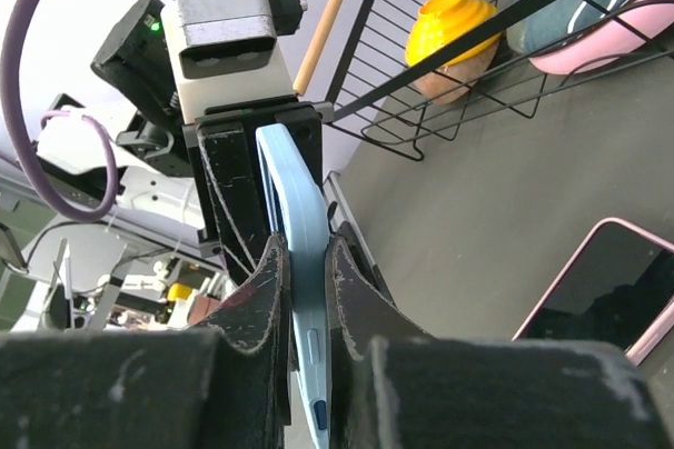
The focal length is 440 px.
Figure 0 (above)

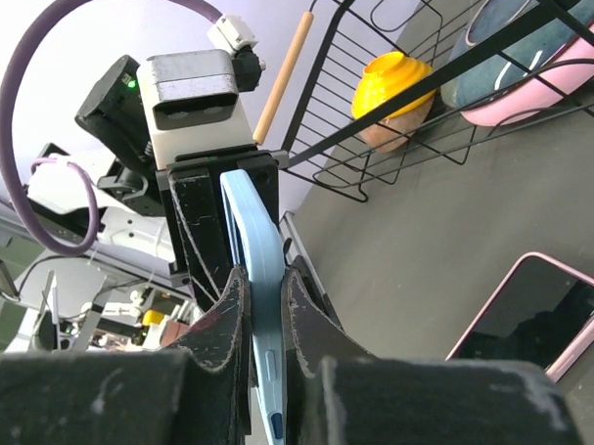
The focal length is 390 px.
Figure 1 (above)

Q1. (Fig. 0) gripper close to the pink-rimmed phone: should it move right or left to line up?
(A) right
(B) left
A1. A

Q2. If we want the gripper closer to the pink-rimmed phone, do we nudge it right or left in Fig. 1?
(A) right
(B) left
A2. A

